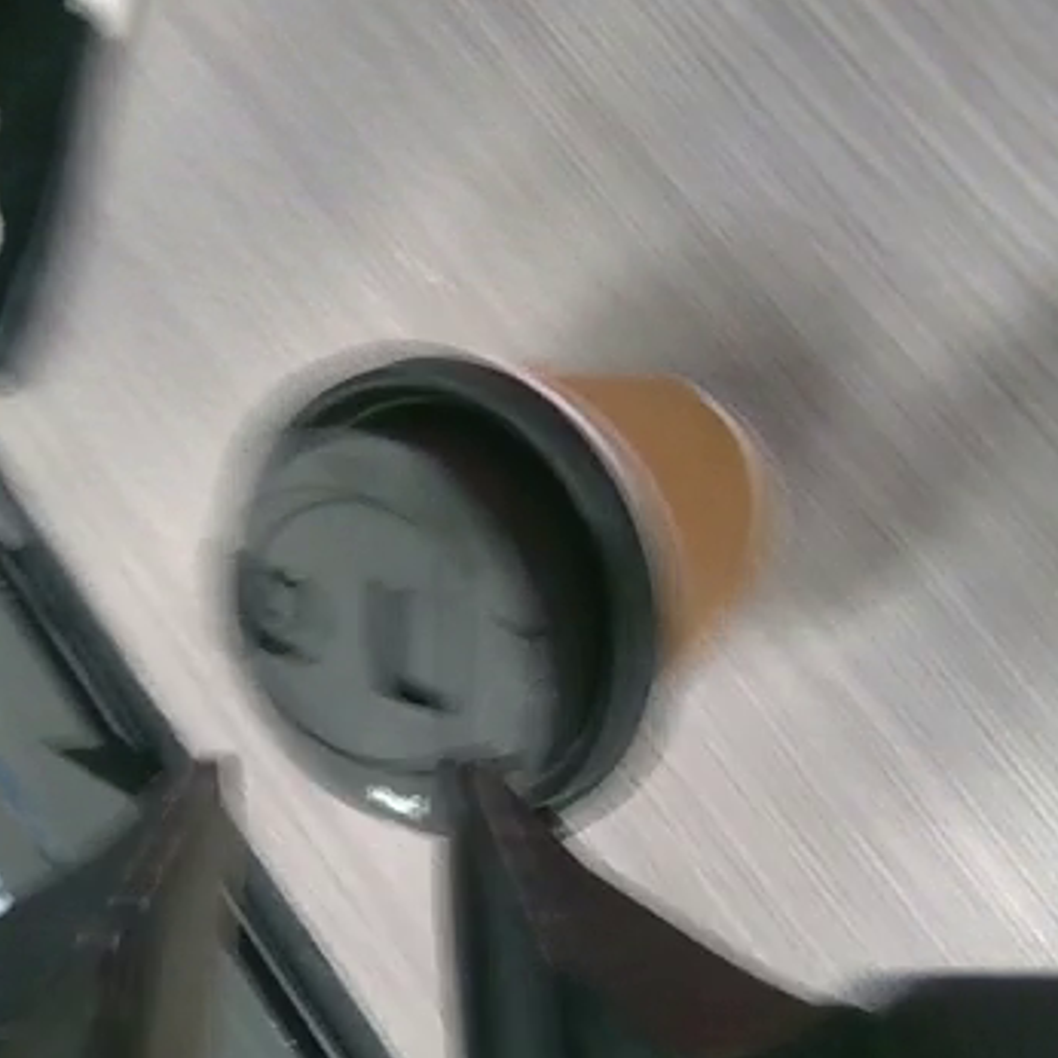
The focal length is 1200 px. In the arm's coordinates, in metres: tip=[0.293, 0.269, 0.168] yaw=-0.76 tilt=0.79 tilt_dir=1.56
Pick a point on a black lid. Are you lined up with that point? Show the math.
Black lid: pixel (441, 573)
Spot straight below the gripper: (522, 681)
Offset right in the picture ≈ -0.015 m
Offset up in the picture ≈ 0.015 m
Picture right, in the arm's axes = (cos(yaw), sin(yaw)) = (cos(-0.76), sin(-0.76)) = (0.725, -0.689)
Picture up, in the arm's axes = (-sin(yaw), cos(yaw)) = (0.689, 0.725)
Move = offset right × picture right + offset up × picture up = -0.015 × (0.725, -0.689) + 0.015 × (0.689, 0.725) = (-0.001, 0.021) m
Goal = tip + move = (0.293, 0.269) + (-0.001, 0.021) = (0.292, 0.290) m
Distance to move = √((-0.001)² + 0.021²) = 0.021 m
Lined up (within 0.02 m)? 0.021 ≥ 0.02, so no
